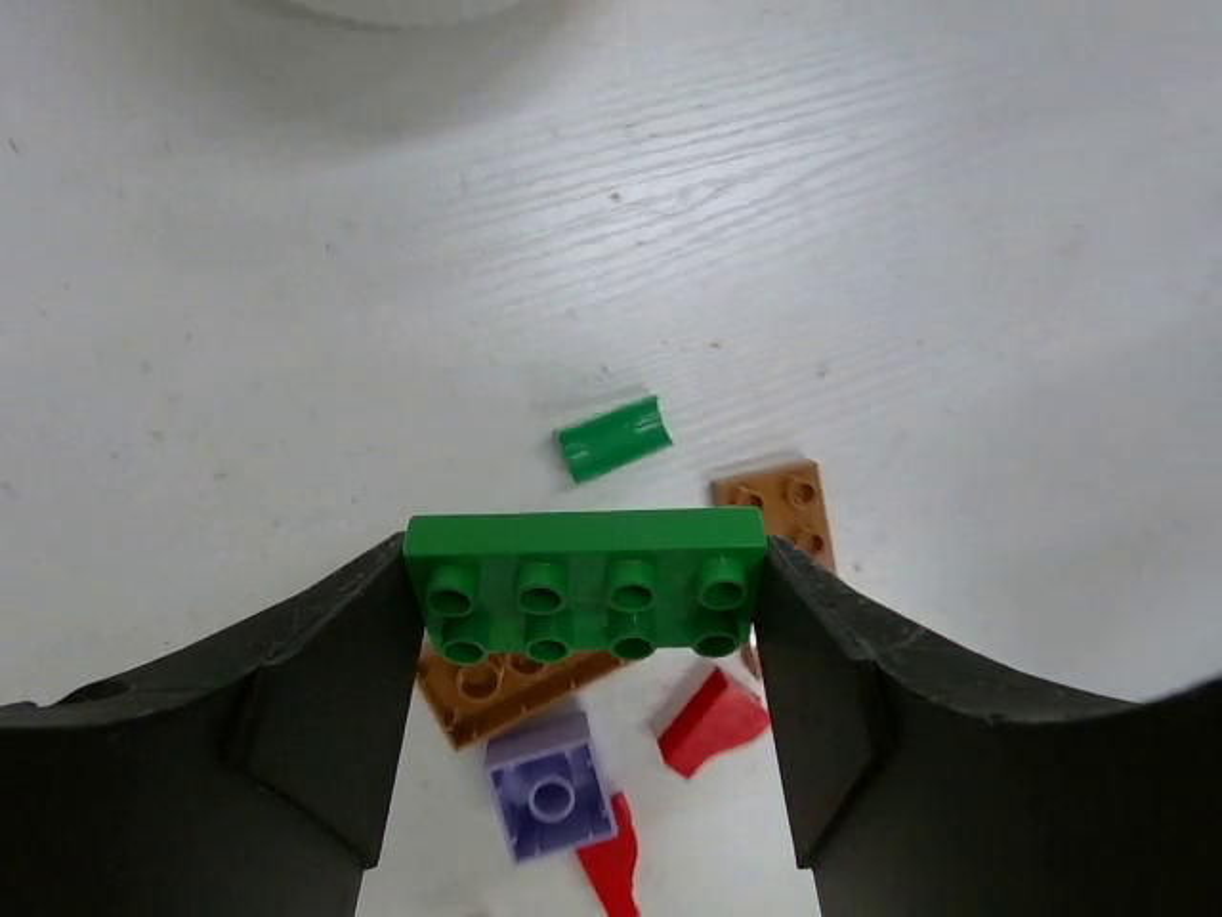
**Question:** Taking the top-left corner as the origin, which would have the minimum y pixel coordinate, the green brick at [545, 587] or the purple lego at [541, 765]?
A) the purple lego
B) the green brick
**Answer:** B

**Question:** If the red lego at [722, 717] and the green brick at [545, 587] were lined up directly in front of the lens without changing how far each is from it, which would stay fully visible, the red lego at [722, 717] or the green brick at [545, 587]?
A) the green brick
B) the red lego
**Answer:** A

